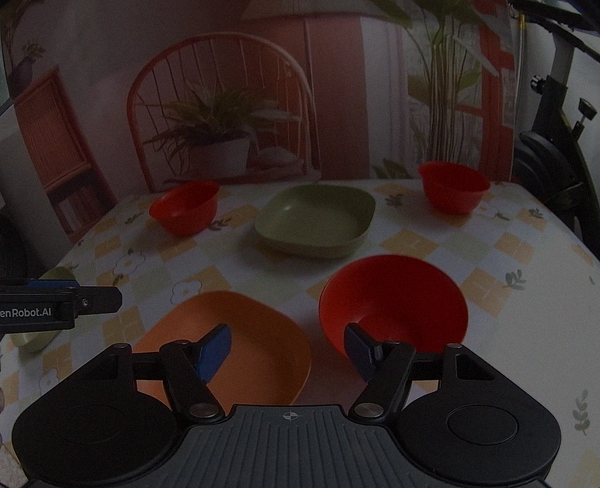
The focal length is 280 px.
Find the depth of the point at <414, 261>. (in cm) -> About 23.0 centimeters from the camera.
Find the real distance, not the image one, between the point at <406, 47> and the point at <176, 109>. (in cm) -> Roughly 50.5 centimeters in a straight line.
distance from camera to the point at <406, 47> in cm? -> It's roughly 40.9 centimeters from the lens.
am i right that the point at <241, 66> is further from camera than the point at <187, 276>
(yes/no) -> Yes
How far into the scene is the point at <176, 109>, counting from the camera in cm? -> It's roughly 50.6 centimeters from the lens.
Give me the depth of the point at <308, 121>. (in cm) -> Looks like 54.3 centimeters.
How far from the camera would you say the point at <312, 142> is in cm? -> Roughly 57.7 centimeters from the viewpoint.
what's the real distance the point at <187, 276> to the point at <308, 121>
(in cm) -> My estimate is 41.3 centimeters.
